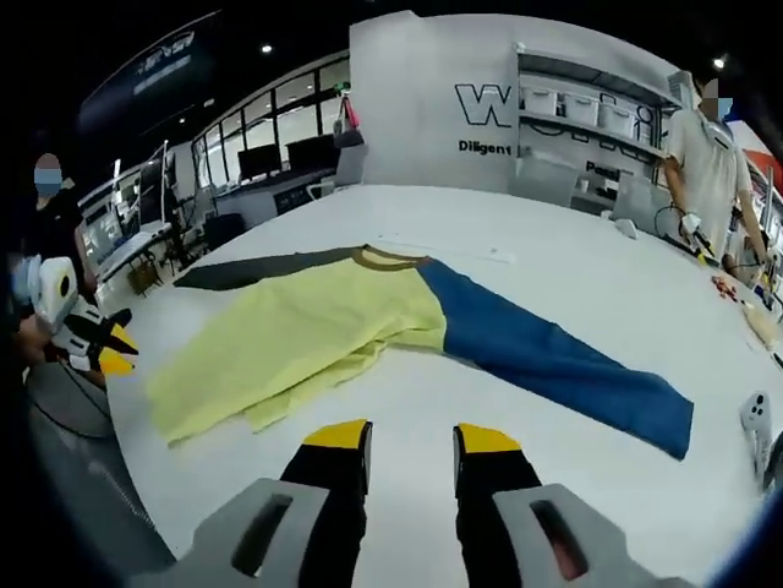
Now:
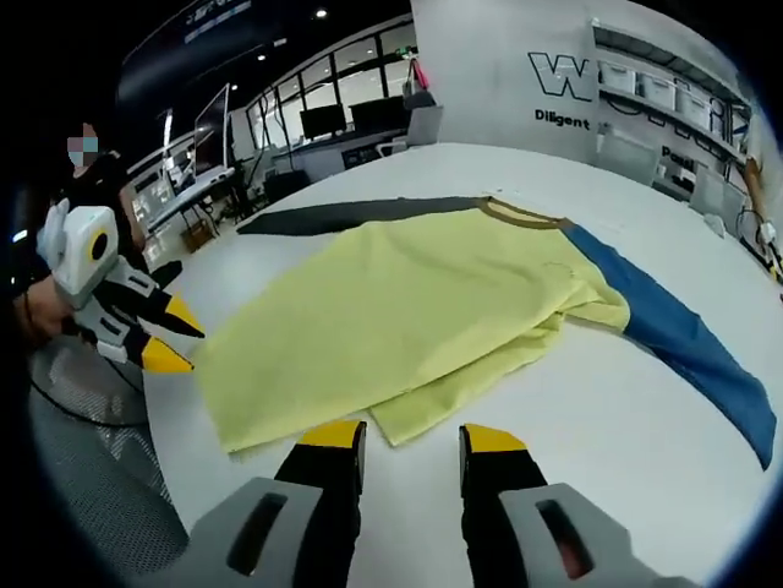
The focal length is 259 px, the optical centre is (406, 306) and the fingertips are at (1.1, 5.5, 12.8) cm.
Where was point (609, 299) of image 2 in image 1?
[431, 325]
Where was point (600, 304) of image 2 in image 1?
[415, 331]
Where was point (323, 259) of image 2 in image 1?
[230, 312]
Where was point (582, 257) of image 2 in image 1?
[426, 290]
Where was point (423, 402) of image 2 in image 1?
[271, 405]
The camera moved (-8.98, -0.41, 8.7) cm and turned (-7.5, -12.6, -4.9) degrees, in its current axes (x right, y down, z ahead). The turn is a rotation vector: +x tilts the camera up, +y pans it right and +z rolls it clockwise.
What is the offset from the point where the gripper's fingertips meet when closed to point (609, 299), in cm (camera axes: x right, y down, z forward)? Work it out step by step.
Match in image 1: (431, 325)
Lens distortion: too large to triangulate
Depth ≈ 17.0 cm
Right of the camera ≈ 17.2 cm
Down from the camera ≈ -0.6 cm
Offset = (right, down, depth) - fingertips = (17.2, -0.6, 17.0) - (1.1, 5.5, 12.8) = (16.1, -6.1, 4.2) cm
Is that point where the fingertips would close? no
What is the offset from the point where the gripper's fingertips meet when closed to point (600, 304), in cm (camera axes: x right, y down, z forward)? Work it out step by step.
Match in image 1: (415, 331)
Lens distortion: too large to triangulate
Depth ≈ 16.3 cm
Right of the camera ≈ 15.3 cm
Down from the camera ≈ -0.2 cm
Offset = (right, down, depth) - fingertips = (15.3, -0.2, 16.3) - (1.1, 5.5, 12.8) = (14.2, -5.7, 3.5) cm
Is that point where the fingertips would close? no
